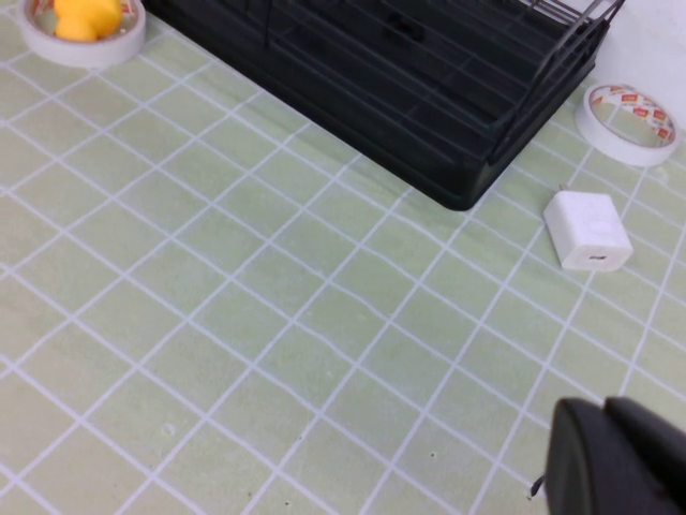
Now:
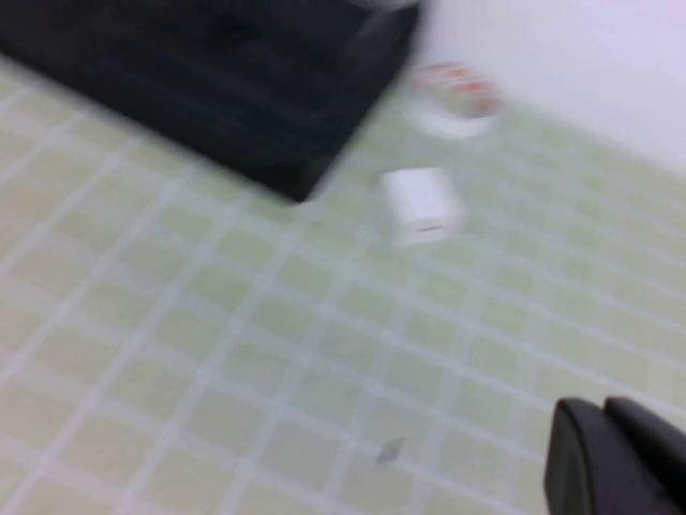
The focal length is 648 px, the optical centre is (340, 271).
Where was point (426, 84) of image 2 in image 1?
[596, 103]
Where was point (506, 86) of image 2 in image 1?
[683, 117]
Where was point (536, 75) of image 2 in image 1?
out of view
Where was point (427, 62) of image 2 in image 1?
[598, 82]
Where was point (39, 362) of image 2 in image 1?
[208, 328]
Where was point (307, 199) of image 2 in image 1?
[470, 207]
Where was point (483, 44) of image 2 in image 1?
[667, 71]
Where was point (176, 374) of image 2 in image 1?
[330, 363]
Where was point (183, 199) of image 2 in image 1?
[349, 190]
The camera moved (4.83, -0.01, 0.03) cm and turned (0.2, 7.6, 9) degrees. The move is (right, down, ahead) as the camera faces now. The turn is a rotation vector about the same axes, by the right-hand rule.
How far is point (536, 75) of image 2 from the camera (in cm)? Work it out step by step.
Same point in image 1: out of view, so can't triangulate
Depth ≈ 65.1 cm
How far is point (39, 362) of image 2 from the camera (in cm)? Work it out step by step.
Same point in image 1: (208, 328)
Lens distortion: small
Without the rotation = (208, 328) rotated by (-0.2, -7.6, -9) degrees = (127, 360)
Shift in x = 127 - 39 = 88 px
Pixels from centre = 127 - 340 = -213 px
Depth = (focal length × move right - pixels from centre × move ahead) / shift = (648 × 4.83 - (-213) × 0.03) / 88 = (3129.84 - (-6.39)) / 88 = 3136.23 / 88 = 35.6 cm
